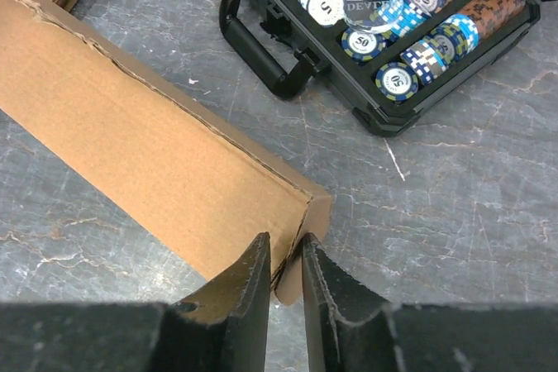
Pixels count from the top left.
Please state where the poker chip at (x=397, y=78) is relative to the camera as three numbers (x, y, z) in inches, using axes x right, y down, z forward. (4.0, -4.5, 13.3)
